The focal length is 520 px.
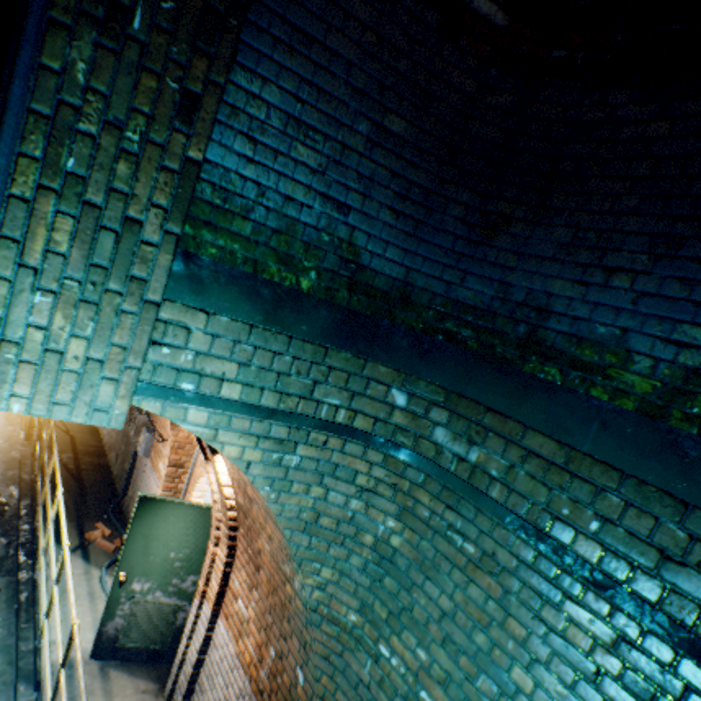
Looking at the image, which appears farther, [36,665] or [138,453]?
[138,453]

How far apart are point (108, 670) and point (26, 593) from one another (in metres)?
2.70

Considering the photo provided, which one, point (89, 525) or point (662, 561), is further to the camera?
point (89, 525)

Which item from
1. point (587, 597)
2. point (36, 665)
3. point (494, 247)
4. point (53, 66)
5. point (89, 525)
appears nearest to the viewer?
point (53, 66)

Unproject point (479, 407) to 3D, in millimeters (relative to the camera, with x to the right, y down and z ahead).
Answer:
(766, 358, 3217)

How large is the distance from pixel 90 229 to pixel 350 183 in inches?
56.6

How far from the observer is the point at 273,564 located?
4204mm

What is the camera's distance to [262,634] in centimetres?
437

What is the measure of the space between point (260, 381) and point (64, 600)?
5.33 m

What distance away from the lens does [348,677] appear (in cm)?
346

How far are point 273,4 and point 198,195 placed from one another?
0.95 m

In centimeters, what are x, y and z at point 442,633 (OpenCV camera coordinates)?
(53, 168, 302)

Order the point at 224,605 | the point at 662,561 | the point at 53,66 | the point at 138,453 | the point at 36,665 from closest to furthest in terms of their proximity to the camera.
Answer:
the point at 53,66
the point at 662,561
the point at 224,605
the point at 36,665
the point at 138,453

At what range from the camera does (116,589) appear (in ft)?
17.7

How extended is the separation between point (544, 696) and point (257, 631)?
9.15 ft

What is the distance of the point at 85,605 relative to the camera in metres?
6.24

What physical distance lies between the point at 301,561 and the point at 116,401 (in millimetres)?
1802

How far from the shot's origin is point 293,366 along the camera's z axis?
3.19 metres

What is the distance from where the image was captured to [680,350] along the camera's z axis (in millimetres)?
2464

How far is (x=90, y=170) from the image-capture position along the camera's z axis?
7.41 ft

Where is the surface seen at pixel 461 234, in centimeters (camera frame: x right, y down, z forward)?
(67, -70, 337)

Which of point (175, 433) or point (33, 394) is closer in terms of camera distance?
point (33, 394)

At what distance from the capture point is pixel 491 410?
10.4ft
